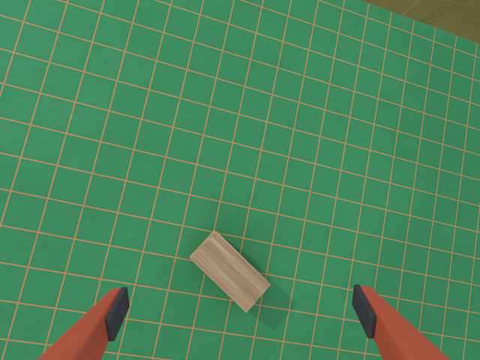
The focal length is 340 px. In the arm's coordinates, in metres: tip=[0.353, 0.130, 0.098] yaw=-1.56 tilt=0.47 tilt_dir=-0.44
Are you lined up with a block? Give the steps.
Block: pixel (229, 271)
Going straight down, the gripper lands at: (212, 264)
Error right in the picture: about 0.009 m
Error up in the picture: about -0.004 m
Picture right, in the arm's axes = (cos(yaw), sin(yaw)) = (cos(-1.56), sin(-1.56)) = (0.011, -1.000)
Picture up, in the arm's axes = (-sin(yaw), cos(yaw)) = (1.000, 0.011)
Move = error right * picture right + error up * picture up = 0.009 * (0.011, -1.000) + (-0.004) * (1.000, 0.011) = (-0.004, -0.009) m
Goal = tip + move = (0.353, 0.130) + (-0.004, -0.009) = (0.349, 0.121) m
Distance to move = sqrt((-0.004)^2 + (-0.009)^2) = 0.010 m
Lined up (within 0.02 m)? 0.010 < 0.02, so yes
